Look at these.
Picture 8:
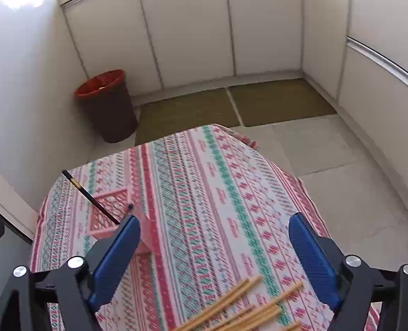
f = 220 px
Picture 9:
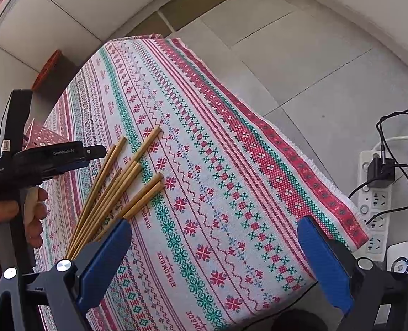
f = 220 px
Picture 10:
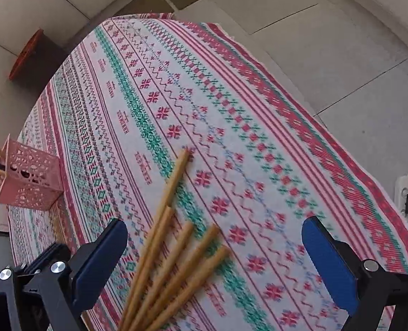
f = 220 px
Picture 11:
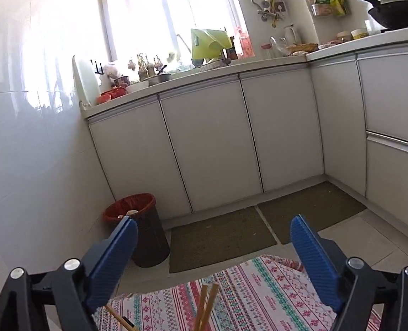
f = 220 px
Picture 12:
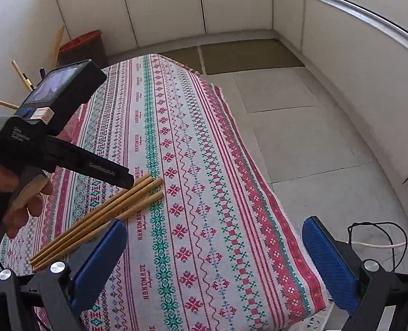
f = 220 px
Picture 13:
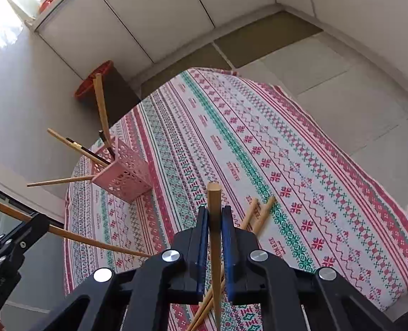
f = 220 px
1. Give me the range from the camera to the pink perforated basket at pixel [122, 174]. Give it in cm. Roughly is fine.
roughly 36 cm
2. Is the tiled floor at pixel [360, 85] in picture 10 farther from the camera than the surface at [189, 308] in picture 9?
yes
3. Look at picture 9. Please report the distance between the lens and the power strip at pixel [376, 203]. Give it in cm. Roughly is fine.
roughly 31 cm
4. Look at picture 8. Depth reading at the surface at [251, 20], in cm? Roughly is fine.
roughly 90 cm
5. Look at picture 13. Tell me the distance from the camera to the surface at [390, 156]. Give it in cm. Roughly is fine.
roughly 44 cm
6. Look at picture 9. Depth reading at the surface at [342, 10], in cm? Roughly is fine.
roughly 43 cm
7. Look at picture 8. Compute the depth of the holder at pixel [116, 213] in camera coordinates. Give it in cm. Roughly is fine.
roughly 35 cm
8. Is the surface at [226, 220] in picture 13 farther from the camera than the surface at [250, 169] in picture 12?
no
